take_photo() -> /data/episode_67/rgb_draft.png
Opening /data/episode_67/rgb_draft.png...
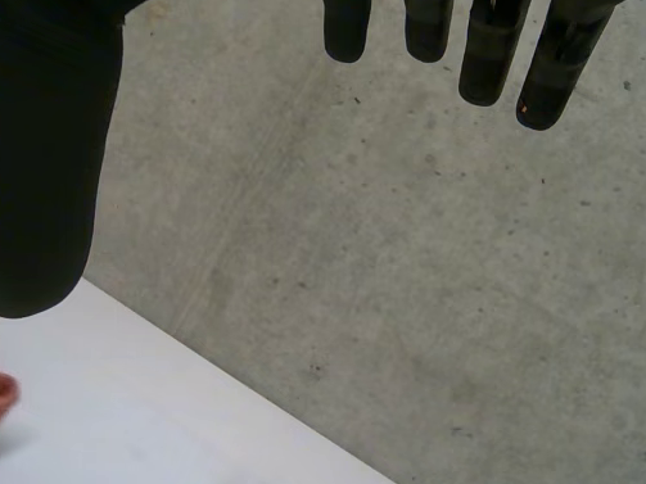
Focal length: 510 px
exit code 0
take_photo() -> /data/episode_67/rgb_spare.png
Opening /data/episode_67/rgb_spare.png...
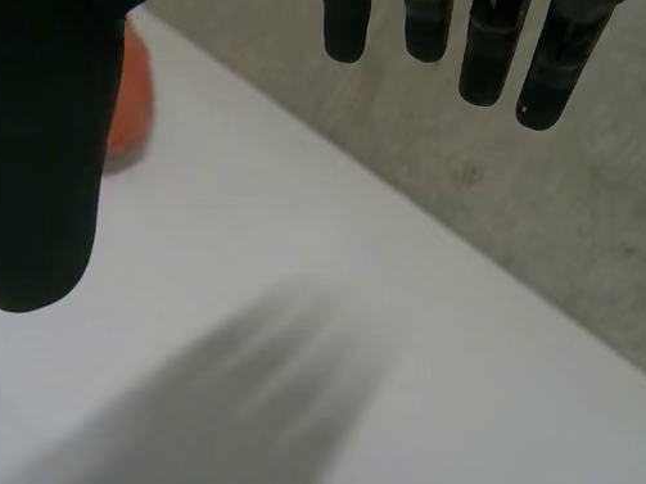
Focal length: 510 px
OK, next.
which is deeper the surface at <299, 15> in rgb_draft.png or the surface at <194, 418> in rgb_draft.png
It would be the surface at <299, 15> in rgb_draft.png.

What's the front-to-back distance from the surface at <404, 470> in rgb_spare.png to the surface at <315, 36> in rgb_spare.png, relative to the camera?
My estimate is 0.389 m.

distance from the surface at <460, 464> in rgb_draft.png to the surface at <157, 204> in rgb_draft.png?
Roughly 0.560 m.

